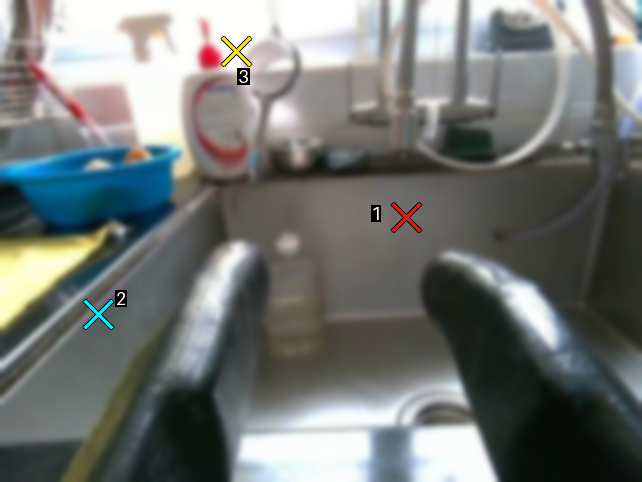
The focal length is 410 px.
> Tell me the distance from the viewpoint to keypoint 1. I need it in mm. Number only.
550
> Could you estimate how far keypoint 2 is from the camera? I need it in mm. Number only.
258
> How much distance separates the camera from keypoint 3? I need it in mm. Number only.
525
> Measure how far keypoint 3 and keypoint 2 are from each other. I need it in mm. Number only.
397
